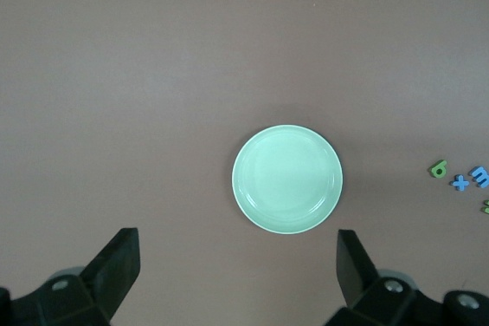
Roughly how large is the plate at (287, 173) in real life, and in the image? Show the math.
Actual size ≈ 19.9 cm
Edge pixels: (248, 218), (325, 140)
Apparent size = √((325 − 248)² + (218 − 140)²) = 110 px
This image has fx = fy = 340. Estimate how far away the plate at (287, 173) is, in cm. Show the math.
Depth = focal length × actual size / apparent size = 340 × 19.9 / 110 = 61.5 cm
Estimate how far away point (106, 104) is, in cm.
62.9
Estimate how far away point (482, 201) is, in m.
0.630
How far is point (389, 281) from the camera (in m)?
0.107
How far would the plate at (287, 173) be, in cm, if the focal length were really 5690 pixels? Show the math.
Depth = focal length × actual size / apparent size = 5690 × 19.9 / 110 = 1029.4 cm
